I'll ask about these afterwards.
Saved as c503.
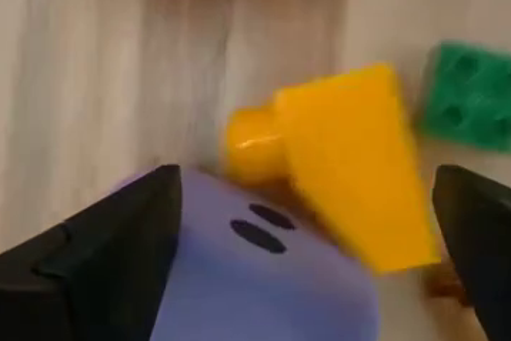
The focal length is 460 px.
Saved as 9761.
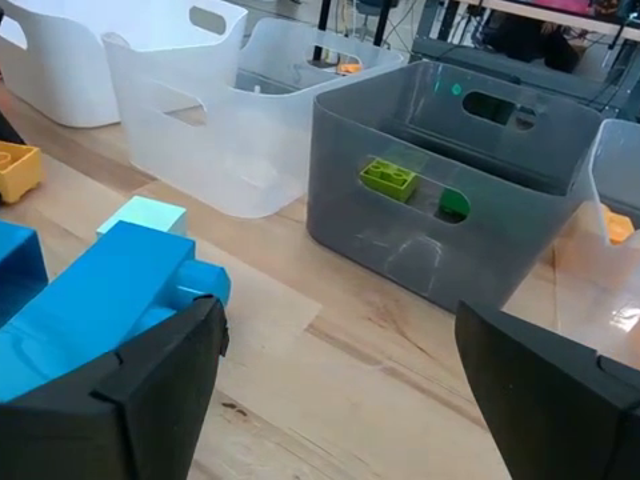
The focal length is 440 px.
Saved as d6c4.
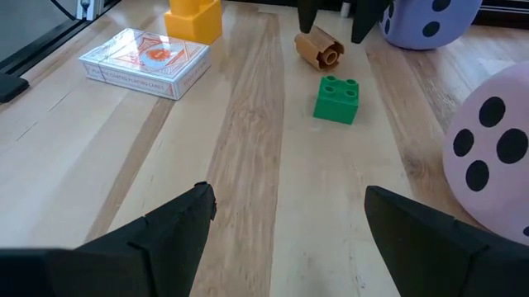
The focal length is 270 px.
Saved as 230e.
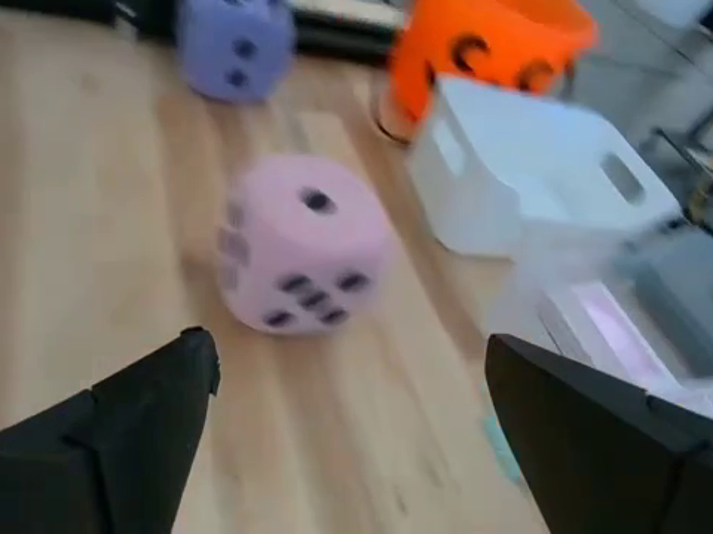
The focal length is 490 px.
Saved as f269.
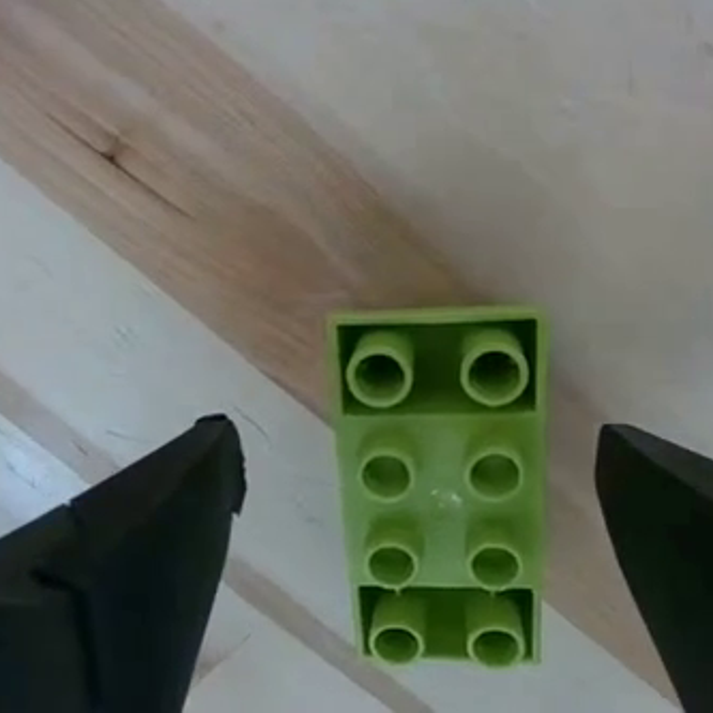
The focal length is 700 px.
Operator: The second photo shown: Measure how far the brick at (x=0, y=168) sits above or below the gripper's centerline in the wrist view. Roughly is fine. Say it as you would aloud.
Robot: Up by nine millimetres
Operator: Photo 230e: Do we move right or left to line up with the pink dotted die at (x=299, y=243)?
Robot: Left
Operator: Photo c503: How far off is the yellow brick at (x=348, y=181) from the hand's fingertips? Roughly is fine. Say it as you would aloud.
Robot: Thirty-five millimetres
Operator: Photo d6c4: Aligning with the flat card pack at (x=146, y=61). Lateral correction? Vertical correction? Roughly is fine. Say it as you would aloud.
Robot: Left by one hundred eleven millimetres, up by forty-six millimetres
